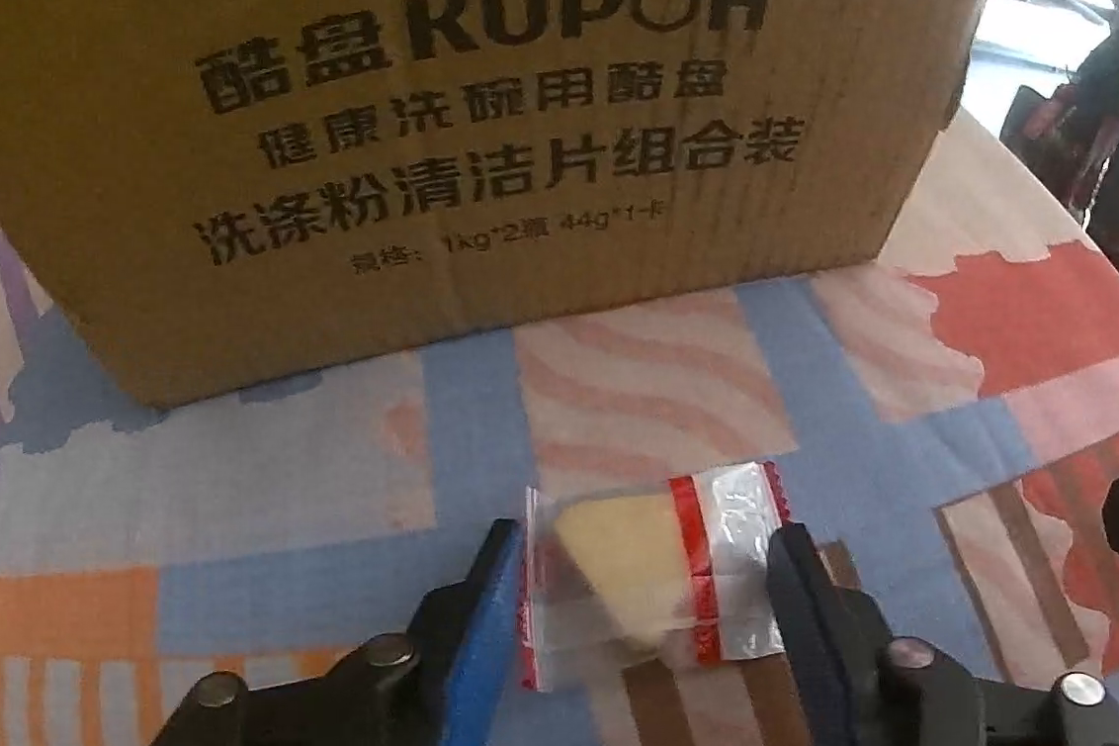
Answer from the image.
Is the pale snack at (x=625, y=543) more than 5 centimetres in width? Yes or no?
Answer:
No.
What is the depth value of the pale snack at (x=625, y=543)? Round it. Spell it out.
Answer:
Twelve centimetres.
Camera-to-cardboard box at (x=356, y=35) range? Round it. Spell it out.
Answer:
Eight centimetres.
